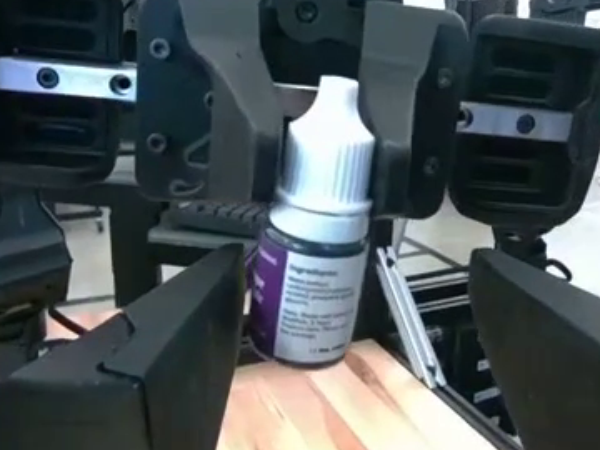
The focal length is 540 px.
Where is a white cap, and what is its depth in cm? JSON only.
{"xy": [329, 137], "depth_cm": 8.3}
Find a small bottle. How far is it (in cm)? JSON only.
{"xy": [310, 262], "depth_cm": 8.3}
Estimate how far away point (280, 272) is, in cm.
8.5
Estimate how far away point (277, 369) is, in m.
0.549
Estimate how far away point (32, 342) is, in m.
0.476
